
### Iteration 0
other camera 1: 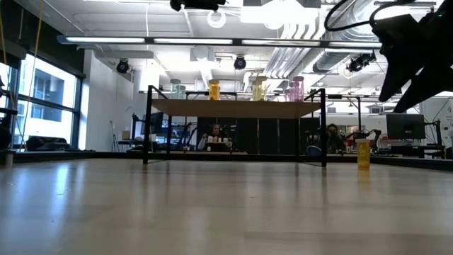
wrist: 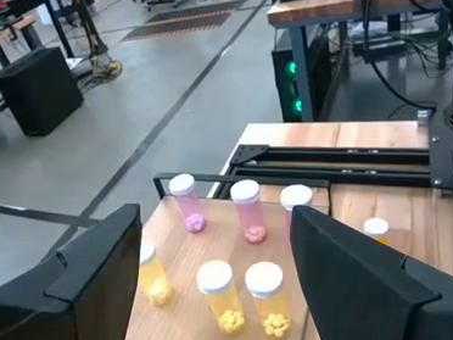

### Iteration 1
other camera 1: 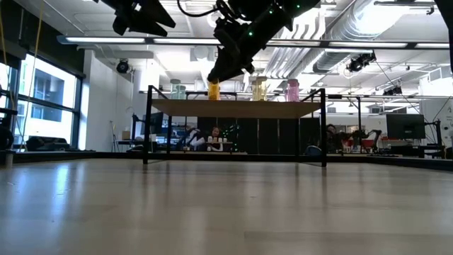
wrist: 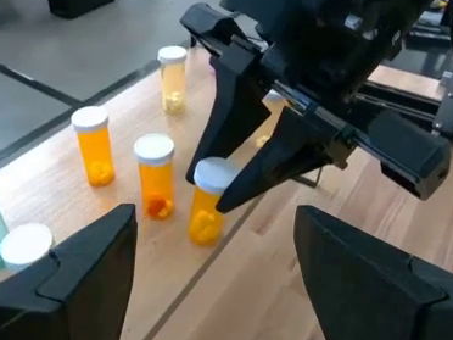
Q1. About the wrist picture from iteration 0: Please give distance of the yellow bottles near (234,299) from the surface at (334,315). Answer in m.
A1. 0.23

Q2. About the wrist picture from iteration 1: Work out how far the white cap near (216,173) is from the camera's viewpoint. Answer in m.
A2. 0.24

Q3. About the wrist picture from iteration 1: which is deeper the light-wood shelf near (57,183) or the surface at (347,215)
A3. surface at (347,215)

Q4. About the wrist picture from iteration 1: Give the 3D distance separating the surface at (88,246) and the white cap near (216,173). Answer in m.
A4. 0.17

